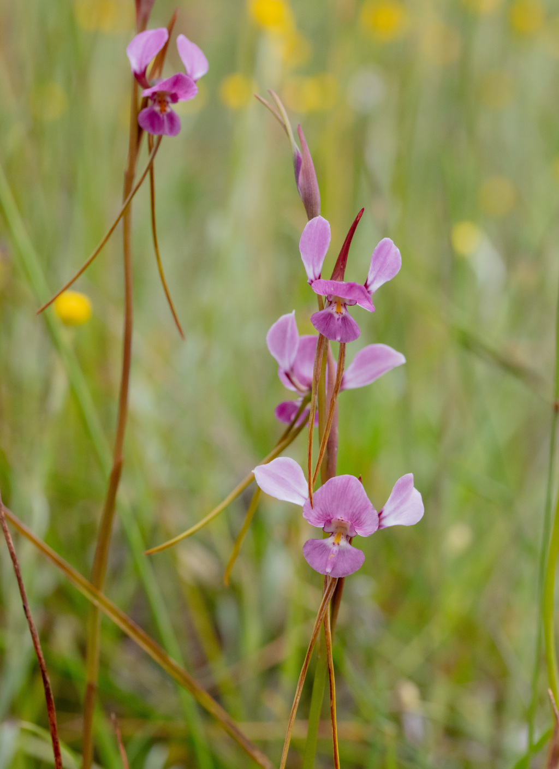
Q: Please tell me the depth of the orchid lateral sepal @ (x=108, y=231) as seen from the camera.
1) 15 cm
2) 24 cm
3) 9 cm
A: 1
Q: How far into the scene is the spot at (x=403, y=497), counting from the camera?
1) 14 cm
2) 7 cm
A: 1
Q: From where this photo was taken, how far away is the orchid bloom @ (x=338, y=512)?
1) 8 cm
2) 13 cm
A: 2
